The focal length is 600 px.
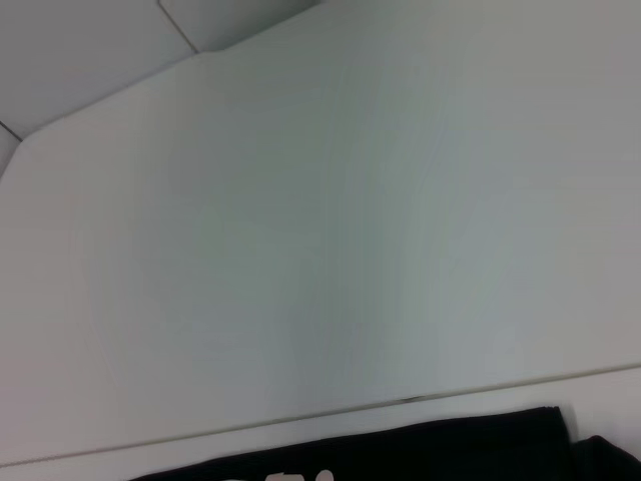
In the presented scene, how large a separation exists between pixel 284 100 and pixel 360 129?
148 mm

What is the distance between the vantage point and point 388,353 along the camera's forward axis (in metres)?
0.440

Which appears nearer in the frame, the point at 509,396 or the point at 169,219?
the point at 509,396

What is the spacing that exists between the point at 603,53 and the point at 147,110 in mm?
635

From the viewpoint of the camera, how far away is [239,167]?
68.8 centimetres

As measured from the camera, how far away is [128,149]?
2.819 ft

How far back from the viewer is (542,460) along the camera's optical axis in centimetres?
34.2

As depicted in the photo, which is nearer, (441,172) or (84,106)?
(441,172)

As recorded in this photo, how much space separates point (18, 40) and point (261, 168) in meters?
0.526

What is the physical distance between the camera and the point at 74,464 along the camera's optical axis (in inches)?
21.12

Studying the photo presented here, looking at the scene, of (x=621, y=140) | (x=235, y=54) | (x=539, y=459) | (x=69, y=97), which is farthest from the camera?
(x=69, y=97)

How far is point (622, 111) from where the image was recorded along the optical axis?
464mm

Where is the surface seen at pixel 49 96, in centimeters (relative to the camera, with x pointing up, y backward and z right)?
(24.2, -101.9, -46.1)

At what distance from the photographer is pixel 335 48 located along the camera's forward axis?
735mm

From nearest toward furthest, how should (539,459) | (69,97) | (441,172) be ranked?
(539,459)
(441,172)
(69,97)

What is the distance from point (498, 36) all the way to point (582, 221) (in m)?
0.249

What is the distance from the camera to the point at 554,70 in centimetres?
52.7

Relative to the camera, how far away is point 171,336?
572 millimetres

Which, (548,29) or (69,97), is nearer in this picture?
(548,29)

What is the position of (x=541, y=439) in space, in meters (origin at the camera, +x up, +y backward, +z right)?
(-0.113, -0.350, 0.123)

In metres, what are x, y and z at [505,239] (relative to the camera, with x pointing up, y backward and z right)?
(0.002, -0.448, 0.131)

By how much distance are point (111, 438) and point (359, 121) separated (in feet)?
1.246

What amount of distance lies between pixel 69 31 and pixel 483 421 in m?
0.831
